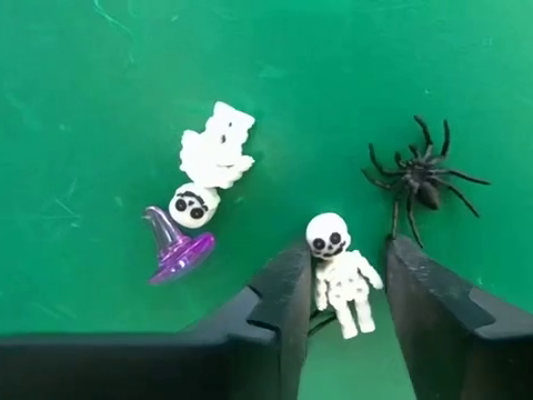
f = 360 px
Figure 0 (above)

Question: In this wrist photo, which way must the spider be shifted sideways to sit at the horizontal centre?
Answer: Left

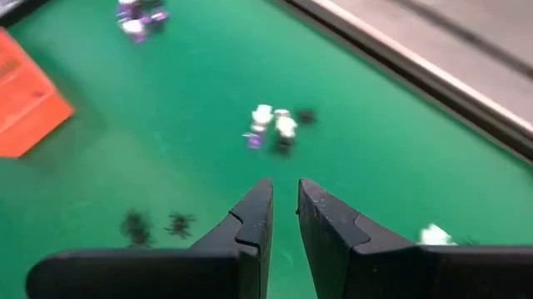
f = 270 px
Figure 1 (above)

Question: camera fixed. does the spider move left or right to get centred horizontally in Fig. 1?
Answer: Right

